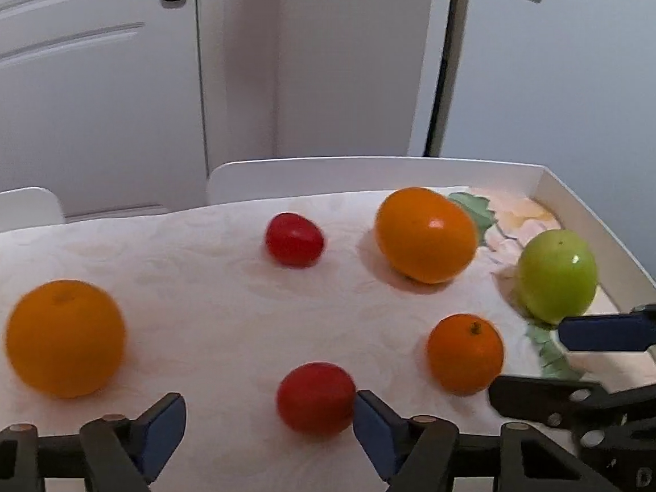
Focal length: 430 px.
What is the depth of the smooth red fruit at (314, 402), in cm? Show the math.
True size: about 2.9 cm
Edges: (310, 433), (320, 362)
Size in pixels = sqrt((320 - 310)^2 + (433 - 362)^2) = 72 px
Distance = focal length * true size / size in pixels = 430 * 2.9 / 72 = 17.3 cm
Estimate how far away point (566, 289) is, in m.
0.192
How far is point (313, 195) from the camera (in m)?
0.284
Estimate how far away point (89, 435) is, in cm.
9.0
